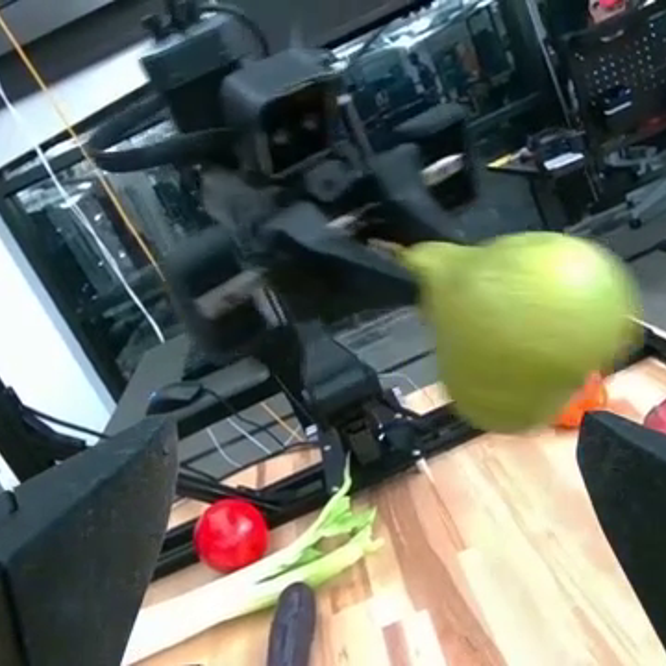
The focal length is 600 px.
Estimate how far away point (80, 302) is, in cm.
361.0
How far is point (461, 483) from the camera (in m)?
0.653
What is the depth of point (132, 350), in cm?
373.7
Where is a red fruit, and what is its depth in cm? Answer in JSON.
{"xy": [230, 528], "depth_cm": 66.0}
